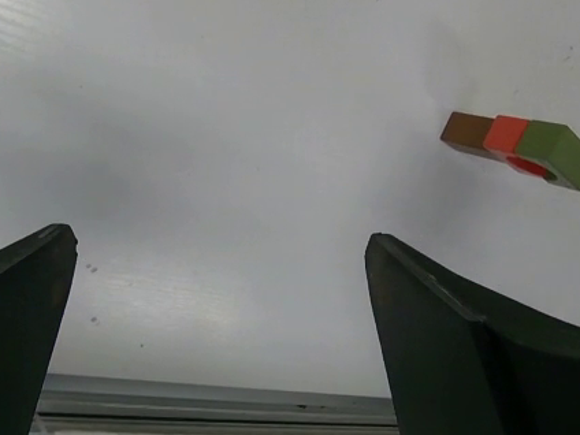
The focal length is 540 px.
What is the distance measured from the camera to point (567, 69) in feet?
1.92

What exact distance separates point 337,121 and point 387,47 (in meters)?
0.08

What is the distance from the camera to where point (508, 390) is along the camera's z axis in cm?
7.6

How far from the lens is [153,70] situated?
35.0 centimetres

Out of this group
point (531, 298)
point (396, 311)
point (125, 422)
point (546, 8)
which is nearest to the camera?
point (396, 311)

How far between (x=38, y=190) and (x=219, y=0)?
17.7 cm

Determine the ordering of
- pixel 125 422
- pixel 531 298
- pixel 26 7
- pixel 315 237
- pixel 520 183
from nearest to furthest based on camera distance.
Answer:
pixel 26 7 < pixel 125 422 < pixel 315 237 < pixel 520 183 < pixel 531 298

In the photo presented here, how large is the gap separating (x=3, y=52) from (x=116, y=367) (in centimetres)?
24.1

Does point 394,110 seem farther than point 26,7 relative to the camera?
Yes

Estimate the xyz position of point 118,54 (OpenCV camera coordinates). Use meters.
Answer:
(-0.112, -0.106, 0.334)

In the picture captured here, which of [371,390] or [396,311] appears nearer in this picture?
[396,311]

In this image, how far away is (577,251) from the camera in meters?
0.70

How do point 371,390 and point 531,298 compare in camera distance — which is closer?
point 371,390

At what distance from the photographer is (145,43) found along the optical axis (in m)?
0.34

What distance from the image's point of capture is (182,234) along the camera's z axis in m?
0.40

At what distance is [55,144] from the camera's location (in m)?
0.33

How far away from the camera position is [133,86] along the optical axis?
0.35 m

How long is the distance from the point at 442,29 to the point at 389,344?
1.350 feet

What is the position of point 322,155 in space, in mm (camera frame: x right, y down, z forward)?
(26, -52, 448)

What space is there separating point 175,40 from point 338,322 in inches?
11.79

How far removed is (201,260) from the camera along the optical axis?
1.368 feet

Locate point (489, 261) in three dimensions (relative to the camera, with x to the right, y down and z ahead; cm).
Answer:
(21.6, 4.7, 61.2)

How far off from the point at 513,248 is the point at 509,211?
0.163 feet
